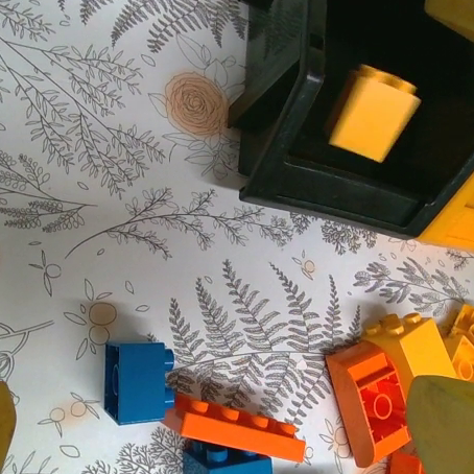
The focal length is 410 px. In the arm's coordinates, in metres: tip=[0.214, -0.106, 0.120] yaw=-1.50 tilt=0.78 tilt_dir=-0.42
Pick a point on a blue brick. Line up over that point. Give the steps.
Blue brick: at (137, 396)
Spot straight below the gripper: (126, 373)
Gap right in the picture ≈ 0.004 m
Gap up in the picture ≈ -0.009 m
Picture right, in the arm's axes = (cos(yaw), sin(yaw)) = (cos(-1.50), sin(-1.50)) = (0.071, -0.997)
Picture up, in the arm's axes = (-sin(yaw), cos(yaw)) = (0.997, 0.071)
Move = gap right × picture right + gap up × picture up = 0.004 × (0.071, -0.997) + (-0.009) × (0.997, 0.071) = (-0.009, -0.005) m
Target = tip + move = (0.214, -0.106) + (-0.009, -0.005) = (0.205, -0.111) m
Length of the move = √((-0.009)² + (-0.005)²) = 0.010 m
Already lined up (within 0.02 m)? 0.010 < 0.02, so yes
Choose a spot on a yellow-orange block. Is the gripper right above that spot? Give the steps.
Yellow-orange block: at (380, 105)
Spot straight below the gripper: (126, 373)
Gap right in the picture ≈ 0.126 m
Gap up in the picture ≈ 0.132 m
Picture right, in the arm's axes = (cos(yaw), sin(yaw)) = (cos(-1.50), sin(-1.50)) = (0.071, -0.997)
Picture up, in the arm's axes = (-sin(yaw), cos(yaw)) = (0.997, 0.071)
Move = gap right × picture right + gap up × picture up = 0.126 × (0.071, -0.997) + 0.132 × (0.997, 0.071) = (0.141, -0.116) m
Target = tip + move = (0.214, -0.106) + (0.141, -0.116) = (0.355, -0.222) m
Length of the move = √(0.141² + (-0.116)²) = 0.183 m
Lined up (within 0.02 m)? 0.183 ≥ 0.02, so no
